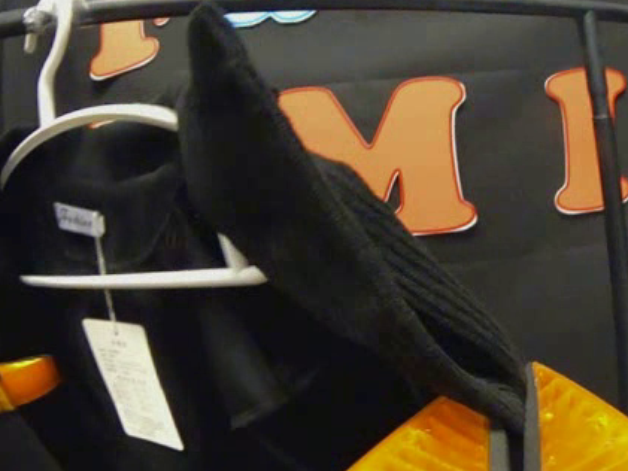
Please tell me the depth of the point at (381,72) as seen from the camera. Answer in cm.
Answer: Approximately 85.6 cm.
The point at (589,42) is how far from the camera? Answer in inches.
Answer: Approximately 12.3 in.
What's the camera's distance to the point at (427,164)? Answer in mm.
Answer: Approximately 866 mm.
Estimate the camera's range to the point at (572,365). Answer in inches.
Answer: Approximately 35.2 in.
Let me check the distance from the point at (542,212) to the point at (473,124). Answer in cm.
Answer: Approximately 24.1 cm.
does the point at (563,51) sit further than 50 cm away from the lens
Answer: Yes.
